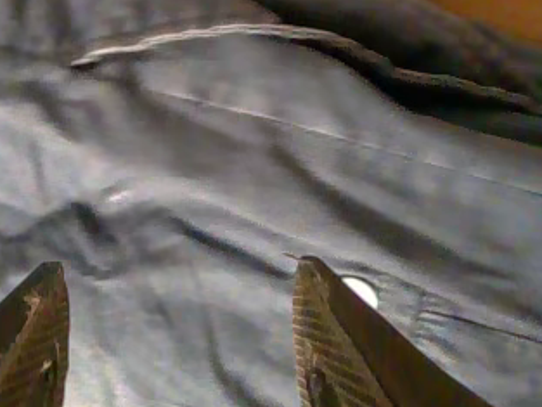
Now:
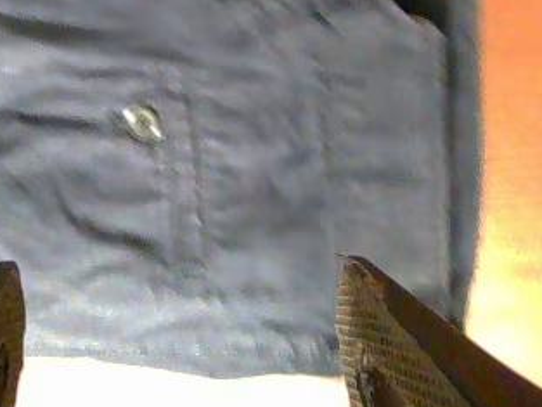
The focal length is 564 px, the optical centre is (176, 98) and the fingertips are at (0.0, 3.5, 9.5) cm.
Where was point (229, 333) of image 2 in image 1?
out of view
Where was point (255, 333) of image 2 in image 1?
out of view
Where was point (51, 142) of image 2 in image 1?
[220, 275]
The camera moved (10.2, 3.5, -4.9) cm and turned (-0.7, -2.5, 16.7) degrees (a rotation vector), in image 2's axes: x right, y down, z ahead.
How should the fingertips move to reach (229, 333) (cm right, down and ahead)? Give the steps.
In image 1: out of view, so can't triangulate
Depth by eye ≈ 25.5 cm
Right of the camera = (x - centre x) × depth / focal length = (229 - 176) × 25.5 / 564 = 2.4 cm
Down from the camera = (y - centre y) × depth / focal length = (333 - 98) × 25.5 / 564 = 10.6 cm
From the fingertips = (right, down, depth) - fingertips = (2.4, 10.6, 25.5) - (0.0, 3.5, 9.5) = (2.4, 7.1, 16.0) cm
Would the fingertips close on that exact spot? no
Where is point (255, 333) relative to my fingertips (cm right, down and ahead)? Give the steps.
In image 1: out of view, so can't triangulate
Depth by eye ≈ 25.1 cm
Right of the camera = (x - centre x) × depth / focal length = (255 - 176) × 25.1 / 564 = 3.5 cm
Down from the camera = (y - centre y) × depth / focal length = (333 - 98) × 25.1 / 564 = 10.5 cm
From the fingertips = (right, down, depth) - fingertips = (3.5, 10.5, 25.1) - (0.0, 3.5, 9.5) = (3.5, 7.0, 15.6) cm
Would the fingertips close on that exact spot? no
